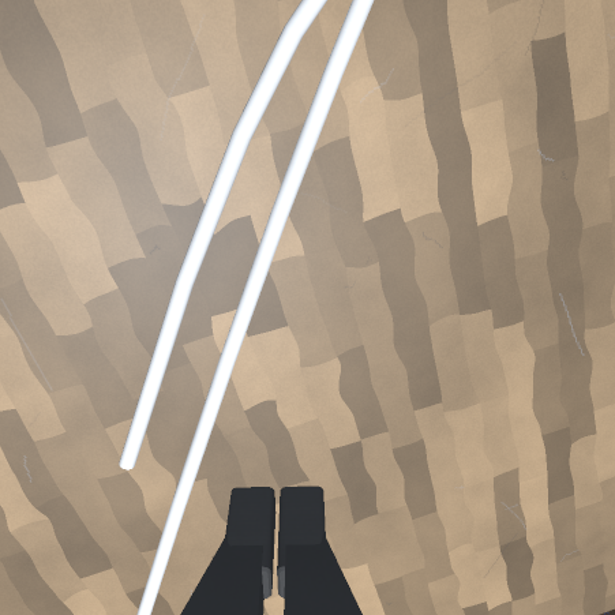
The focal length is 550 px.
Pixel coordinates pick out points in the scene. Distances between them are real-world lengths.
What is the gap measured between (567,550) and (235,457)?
194mm

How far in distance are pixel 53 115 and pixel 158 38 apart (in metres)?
0.042

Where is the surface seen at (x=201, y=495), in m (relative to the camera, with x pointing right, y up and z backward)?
(-0.047, -0.083, -0.247)

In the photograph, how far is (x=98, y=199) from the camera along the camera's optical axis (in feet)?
0.620

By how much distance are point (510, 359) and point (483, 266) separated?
4.8 centimetres

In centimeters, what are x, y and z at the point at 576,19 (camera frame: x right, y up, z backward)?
(9.3, 10.0, -18.9)

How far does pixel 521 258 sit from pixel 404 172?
64 millimetres

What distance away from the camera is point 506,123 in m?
0.200

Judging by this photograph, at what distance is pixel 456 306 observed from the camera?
22.8 cm

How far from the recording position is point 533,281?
0.230 m

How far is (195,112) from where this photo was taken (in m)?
0.182

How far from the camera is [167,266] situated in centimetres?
20.2

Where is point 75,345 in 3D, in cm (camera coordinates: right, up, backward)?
(-8.7, -1.4, -20.9)

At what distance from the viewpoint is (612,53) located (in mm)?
196

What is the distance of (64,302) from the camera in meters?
0.202

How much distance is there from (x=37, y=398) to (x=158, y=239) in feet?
0.265

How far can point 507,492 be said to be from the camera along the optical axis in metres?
0.277
